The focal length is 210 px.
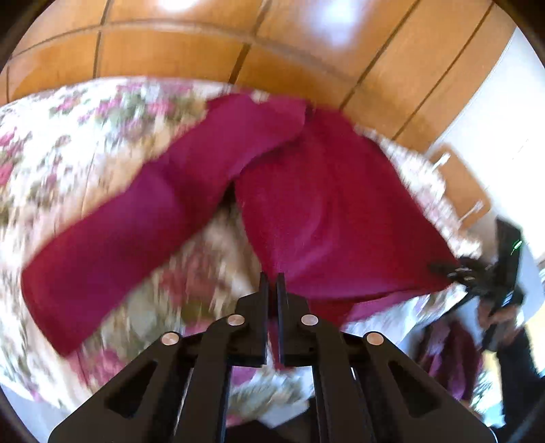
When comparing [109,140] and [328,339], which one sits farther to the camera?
[109,140]

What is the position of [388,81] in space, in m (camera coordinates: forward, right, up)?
(0.571, 0.442, 0.554)

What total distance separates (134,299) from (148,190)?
4.08 inches

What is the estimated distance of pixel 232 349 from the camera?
2.58 inches

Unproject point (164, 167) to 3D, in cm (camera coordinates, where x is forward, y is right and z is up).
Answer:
(20.1, -11.8, 6.5)

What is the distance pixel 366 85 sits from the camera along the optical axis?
581mm

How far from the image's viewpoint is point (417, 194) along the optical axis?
2.030 feet

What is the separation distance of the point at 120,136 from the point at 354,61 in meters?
0.69

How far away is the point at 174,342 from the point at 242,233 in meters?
0.16

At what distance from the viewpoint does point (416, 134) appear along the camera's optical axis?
2.856 ft

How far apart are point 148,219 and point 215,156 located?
0.346 ft

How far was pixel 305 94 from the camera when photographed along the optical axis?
58.6cm

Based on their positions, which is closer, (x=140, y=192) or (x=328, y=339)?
(x=328, y=339)

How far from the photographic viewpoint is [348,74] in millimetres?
536

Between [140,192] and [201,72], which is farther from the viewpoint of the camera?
[201,72]

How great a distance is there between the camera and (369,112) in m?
0.70

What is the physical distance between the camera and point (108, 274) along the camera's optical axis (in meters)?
0.13

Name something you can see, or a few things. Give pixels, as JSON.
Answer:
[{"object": "floral cover", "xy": [85, 143]}, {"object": "dark red long-sleeved garment", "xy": [326, 211]}]
